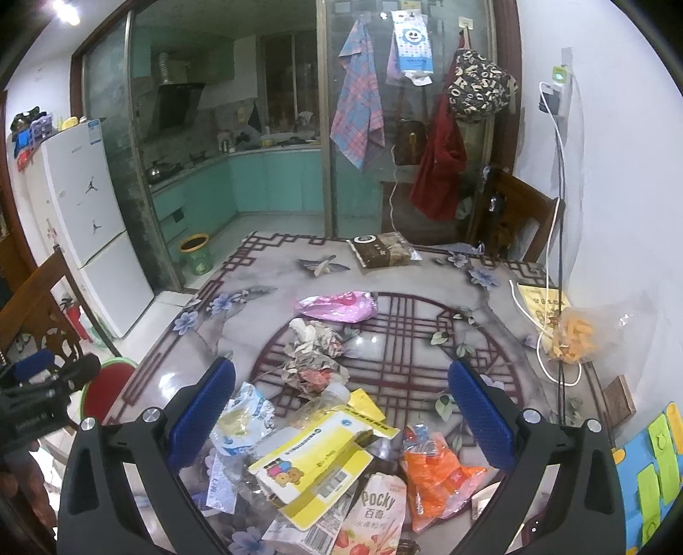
> Is the spot at pixel (546, 167) at a shallower depth than the spot at pixel (504, 416)?
1. Yes
2. No
2
> If you stretched a string from the spot at pixel (512, 378) straight to the spot at pixel (209, 223), how long would it be?
1. 986.5 cm
2. 514.9 cm
3. 268.8 cm
4. 140.3 cm
3
> Work out how far the spot at pixel (235, 245) is from the spot at pixel (121, 298).
1. 117.8 cm
2. 54.1 cm
1
